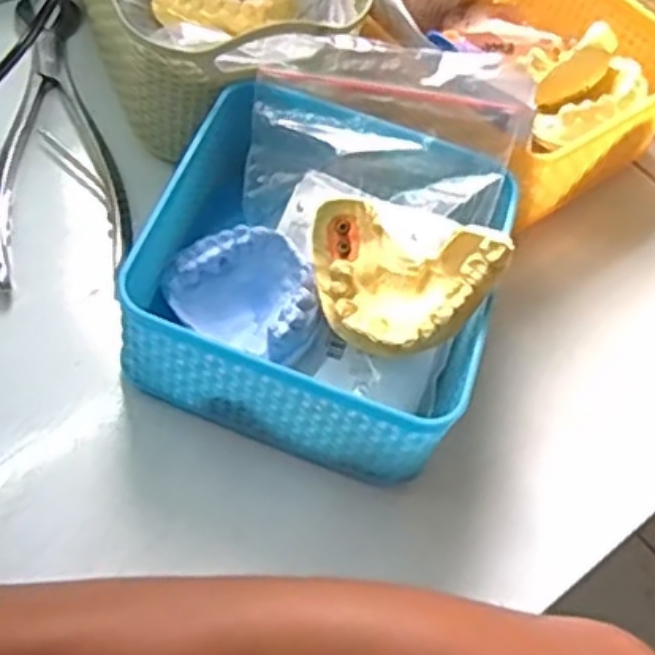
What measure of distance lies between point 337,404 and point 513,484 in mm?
99

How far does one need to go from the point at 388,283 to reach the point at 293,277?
0.037 metres

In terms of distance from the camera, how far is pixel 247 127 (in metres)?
0.381

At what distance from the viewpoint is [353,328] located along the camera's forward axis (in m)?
0.327

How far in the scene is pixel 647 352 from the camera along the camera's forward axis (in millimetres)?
422

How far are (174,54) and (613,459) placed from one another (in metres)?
0.246

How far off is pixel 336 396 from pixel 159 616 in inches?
3.66

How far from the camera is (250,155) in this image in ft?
1.235

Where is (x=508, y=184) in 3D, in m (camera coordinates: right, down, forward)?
(0.071, -0.059, 0.362)

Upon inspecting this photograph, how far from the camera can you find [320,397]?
12.55 inches

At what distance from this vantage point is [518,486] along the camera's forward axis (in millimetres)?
378

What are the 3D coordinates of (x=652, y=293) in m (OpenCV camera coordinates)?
(0.149, -0.019, 0.438)

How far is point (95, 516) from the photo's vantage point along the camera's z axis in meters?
0.336

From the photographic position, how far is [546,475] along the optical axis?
38.3 centimetres

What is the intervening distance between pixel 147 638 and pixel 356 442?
10.4cm

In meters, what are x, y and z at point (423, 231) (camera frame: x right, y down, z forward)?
(0.037, -0.040, 0.361)

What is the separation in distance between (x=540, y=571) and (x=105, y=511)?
0.545 ft

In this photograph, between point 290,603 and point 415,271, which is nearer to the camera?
point 290,603

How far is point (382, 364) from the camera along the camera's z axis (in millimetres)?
355
